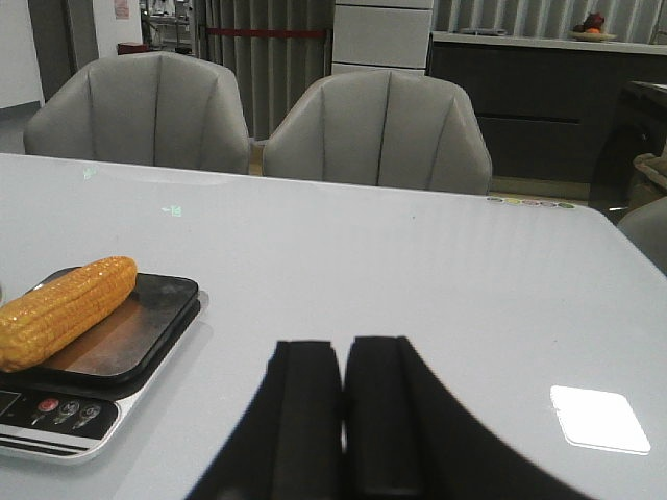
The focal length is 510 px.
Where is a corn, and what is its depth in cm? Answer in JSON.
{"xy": [40, 322], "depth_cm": 33.8}
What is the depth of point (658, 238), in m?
0.71
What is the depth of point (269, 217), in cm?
72.4
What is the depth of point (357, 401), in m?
0.10
